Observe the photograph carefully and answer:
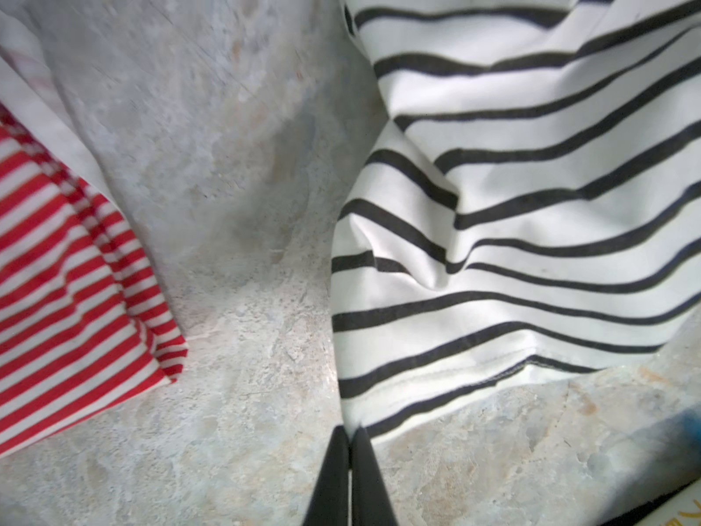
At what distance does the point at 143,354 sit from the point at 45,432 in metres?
0.060

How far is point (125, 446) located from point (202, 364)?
74 mm

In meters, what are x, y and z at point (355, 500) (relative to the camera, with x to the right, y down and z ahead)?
(0.001, 0.049, 0.065)

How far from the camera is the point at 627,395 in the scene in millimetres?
195

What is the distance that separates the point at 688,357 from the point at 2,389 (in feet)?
1.243

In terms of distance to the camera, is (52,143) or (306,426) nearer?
(52,143)

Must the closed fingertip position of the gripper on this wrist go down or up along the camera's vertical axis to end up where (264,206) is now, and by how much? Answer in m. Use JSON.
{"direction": "up", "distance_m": 0.080}

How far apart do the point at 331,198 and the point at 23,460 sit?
0.243 m

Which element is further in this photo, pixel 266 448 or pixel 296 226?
pixel 266 448

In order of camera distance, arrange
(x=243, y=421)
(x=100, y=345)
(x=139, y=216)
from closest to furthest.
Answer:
(x=100, y=345) → (x=139, y=216) → (x=243, y=421)

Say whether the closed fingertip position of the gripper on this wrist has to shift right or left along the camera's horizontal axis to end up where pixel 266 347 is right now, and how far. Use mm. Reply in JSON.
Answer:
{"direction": "left", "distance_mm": 47}

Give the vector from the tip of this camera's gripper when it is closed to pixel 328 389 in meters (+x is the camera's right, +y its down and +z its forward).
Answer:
(-0.011, 0.020, 0.087)

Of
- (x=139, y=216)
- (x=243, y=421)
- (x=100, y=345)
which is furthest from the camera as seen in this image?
(x=243, y=421)

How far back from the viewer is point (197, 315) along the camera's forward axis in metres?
0.165

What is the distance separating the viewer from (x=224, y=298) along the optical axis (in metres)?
0.164

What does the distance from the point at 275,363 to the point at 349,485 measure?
0.115m

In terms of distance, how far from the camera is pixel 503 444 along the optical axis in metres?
0.197

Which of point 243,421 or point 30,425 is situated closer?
point 30,425

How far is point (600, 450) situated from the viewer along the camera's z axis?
20.3cm

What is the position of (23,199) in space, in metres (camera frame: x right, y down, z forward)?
(-0.136, -0.025, 0.121)

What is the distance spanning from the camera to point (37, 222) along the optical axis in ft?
0.408

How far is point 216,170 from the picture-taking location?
0.494ft

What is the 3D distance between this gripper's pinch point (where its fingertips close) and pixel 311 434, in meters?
0.107

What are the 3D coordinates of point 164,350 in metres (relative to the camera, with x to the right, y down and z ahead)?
(-0.100, 0.044, 0.157)

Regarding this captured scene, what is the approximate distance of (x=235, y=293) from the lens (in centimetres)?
16.4

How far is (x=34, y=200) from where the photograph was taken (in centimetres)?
12.3

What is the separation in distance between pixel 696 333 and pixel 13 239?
370mm
